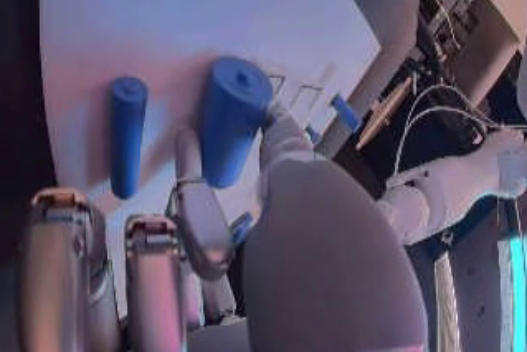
> wondering how long the cylinder at (126,95) is
Use cm. No need to be exact.
About 5 centimetres.
> What's the range from the camera to the cylinder at (126,95) in cm? No need to be exact.
About 7 centimetres.
